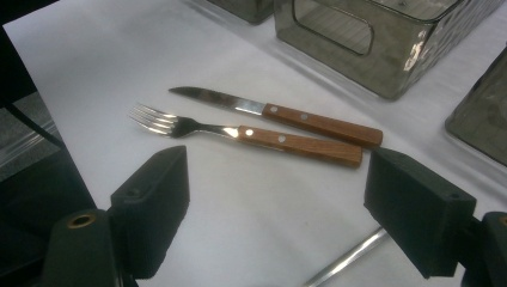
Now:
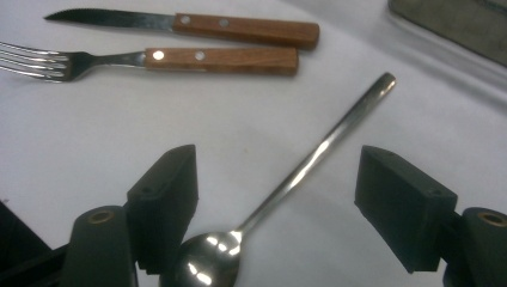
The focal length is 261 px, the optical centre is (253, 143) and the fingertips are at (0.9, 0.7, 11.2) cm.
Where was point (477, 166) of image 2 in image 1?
out of view
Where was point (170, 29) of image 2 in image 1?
[260, 113]
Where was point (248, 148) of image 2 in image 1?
[309, 222]
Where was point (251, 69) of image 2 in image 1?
[321, 157]
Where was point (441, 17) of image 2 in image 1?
[495, 144]
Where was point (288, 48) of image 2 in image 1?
[355, 146]
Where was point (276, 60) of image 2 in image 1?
[344, 154]
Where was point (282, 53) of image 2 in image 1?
[349, 149]
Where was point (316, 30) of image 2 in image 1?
[380, 135]
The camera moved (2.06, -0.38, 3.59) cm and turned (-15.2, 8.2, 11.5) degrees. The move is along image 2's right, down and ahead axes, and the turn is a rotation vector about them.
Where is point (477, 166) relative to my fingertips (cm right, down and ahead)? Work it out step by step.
Match in image 1: out of view, so can't triangulate
Depth ≈ 14.0 cm
Right of the camera ≈ 12.2 cm
Down from the camera ≈ 1.3 cm
Offset = (right, down, depth) - fingertips = (12.2, 1.3, 14.0) - (0.9, 0.7, 11.2) = (11.3, 0.6, 2.8) cm
Between the fingers? no
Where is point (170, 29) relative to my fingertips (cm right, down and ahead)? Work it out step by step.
Match in image 1: (260, 113)
Lens distortion: small
Without the rotation = (260, 113) rotated by (15.2, -8.2, -11.5) degrees = (208, 42)
Shift in x = 208 - 170 = 38 px
Pixels from centre = 208 - 253 = -45 px
Depth = (focal length * move right - pixels from centre * move ahead) / shift = (261 * 2.06 - (-45) * 3.59) / 38 = (537.66 - (-161.55)) / 38 = 699.21 / 38 = 18.4 cm
Right of the camera = (x - centre x) * depth / focal length = (170 - 253) * 18.4 / 261 = -5.9 cm
Down from the camera = (y - centre y) * depth / focal length = (29 - 143) * 18.4 / 261 = -8.0 cm
Offset = (right, down, depth) - fingertips = (-5.9, -8.0, 18.4) - (0.9, 0.7, 11.2) = (-6.8, -8.7, 7.2) cm
Between the fingers? no
